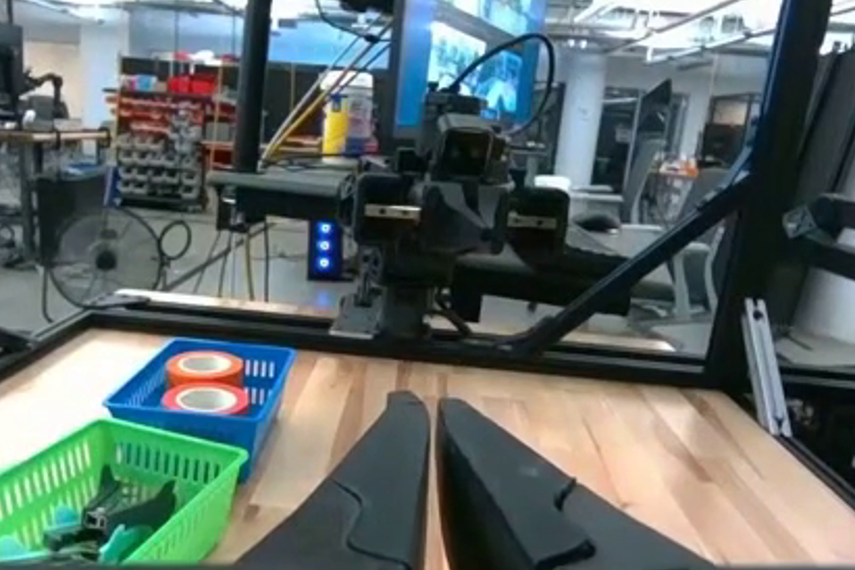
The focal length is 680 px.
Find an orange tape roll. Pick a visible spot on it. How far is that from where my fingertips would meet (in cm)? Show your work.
Where the fingertips would meet: pixel (432, 426), depth ≈ 11.0 cm
Orange tape roll: pixel (209, 398), depth ≈ 53.1 cm
Forward = object depth - fingertip depth = 53.1 - 11.0 = 42.1 cm
Right of the fingertips ≈ -13.7 cm
Down from the fingertips ≈ 5.1 cm
Distance = sqrt(forward^2 + right^2 + down^2) = sqrt(42.1^2 + (-13.7)^2 + 5.1^2) = 44.6 cm
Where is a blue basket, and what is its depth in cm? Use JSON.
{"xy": [136, 406], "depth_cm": 48.2}
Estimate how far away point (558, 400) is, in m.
0.698
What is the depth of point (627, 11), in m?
3.881
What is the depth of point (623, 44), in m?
3.946
